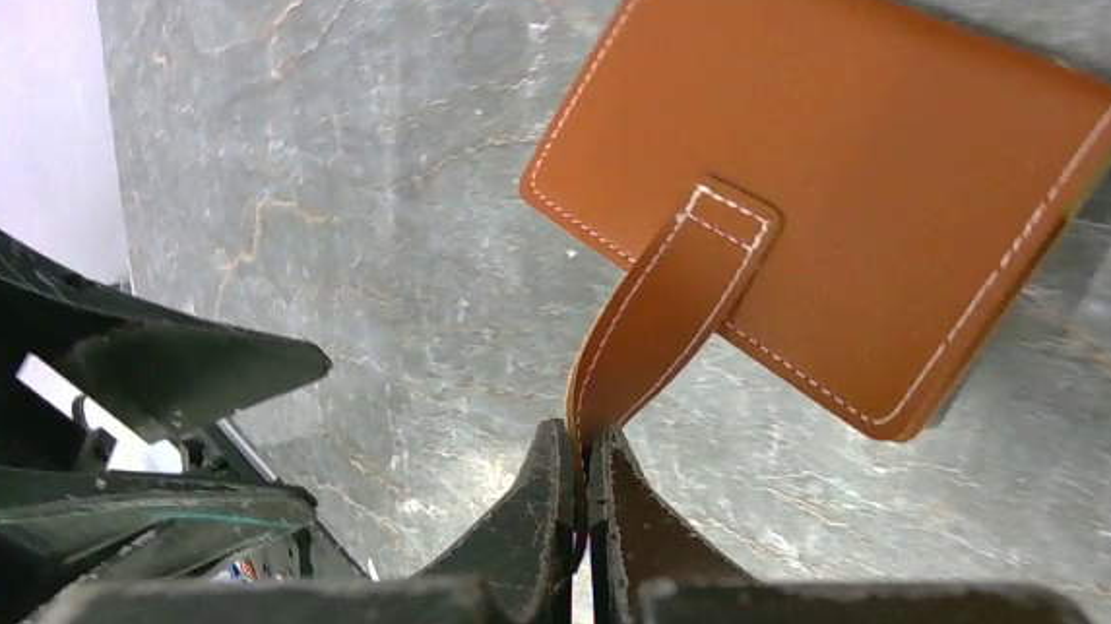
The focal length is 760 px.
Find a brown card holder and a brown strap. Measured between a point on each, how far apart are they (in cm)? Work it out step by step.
Brown card holder: pixel (826, 173), depth ~ 14.7 cm
Brown strap: pixel (685, 283), depth ~ 15.3 cm
Offset in the image plane ~ 3.4 cm
Depth offset = 15.3 - 14.7 = 0.6 cm
Straight-line distance = sqrt(offset in the image plane**2 + depth offset**2) = sqrt(3.4**2 + 0.6**2) = 3.5 cm
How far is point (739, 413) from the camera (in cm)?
20.6
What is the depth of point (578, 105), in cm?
17.6
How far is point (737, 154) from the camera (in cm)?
15.6
